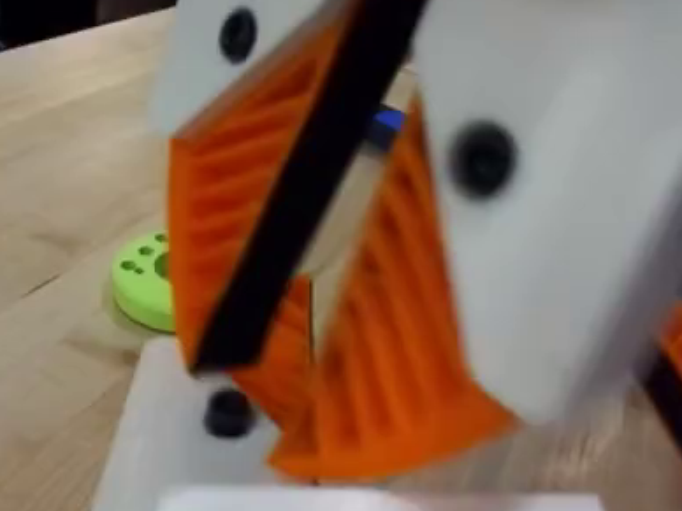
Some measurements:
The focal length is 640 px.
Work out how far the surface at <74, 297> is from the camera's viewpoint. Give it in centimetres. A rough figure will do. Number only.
39

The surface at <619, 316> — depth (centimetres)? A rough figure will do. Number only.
6

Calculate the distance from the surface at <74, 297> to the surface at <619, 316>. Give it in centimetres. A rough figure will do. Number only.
38

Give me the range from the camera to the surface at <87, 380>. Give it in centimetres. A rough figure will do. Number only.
34

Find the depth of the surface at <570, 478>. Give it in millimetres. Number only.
353

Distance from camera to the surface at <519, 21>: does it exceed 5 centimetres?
Yes

